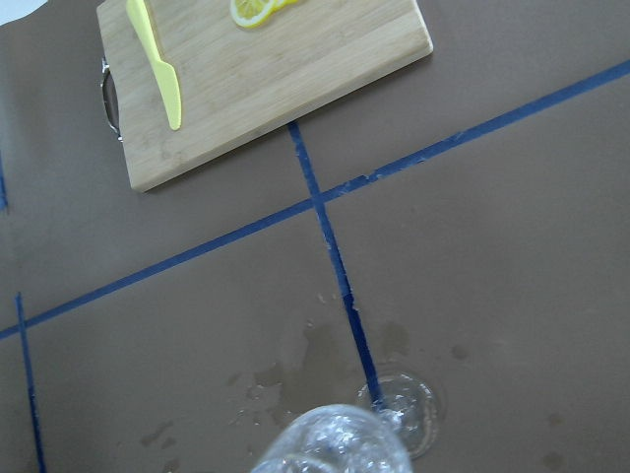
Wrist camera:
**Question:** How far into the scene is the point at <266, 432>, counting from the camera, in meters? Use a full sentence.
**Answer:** The point at <266, 432> has a depth from the camera of 0.414 meters.

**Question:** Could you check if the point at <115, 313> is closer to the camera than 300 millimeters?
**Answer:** No

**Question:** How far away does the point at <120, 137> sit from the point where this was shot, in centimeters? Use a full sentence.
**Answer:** From where the picture was taken, the point at <120, 137> is about 50.0 centimeters away.

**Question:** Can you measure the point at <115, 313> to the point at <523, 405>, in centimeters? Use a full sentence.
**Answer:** Going straight from the point at <115, 313> to the point at <523, 405> covers 40.5 centimeters.

